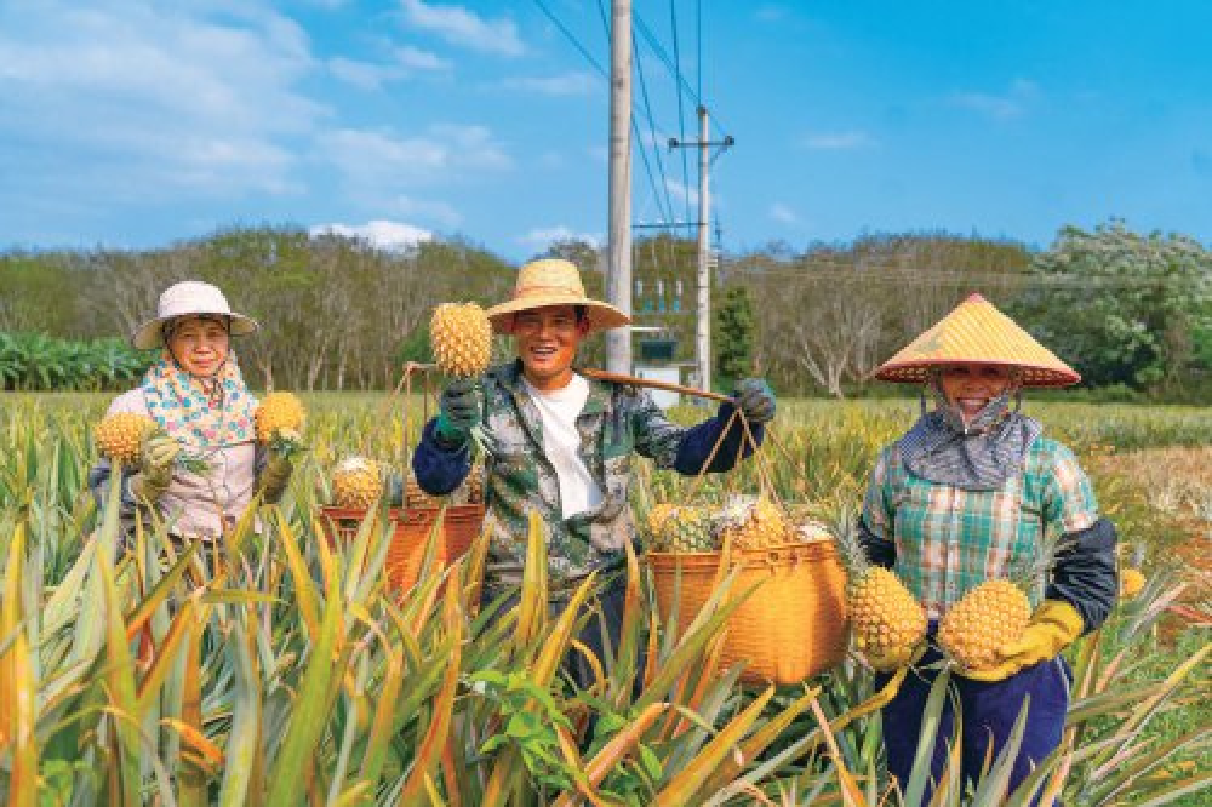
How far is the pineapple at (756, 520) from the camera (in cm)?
258.8
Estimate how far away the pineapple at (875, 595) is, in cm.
237.1
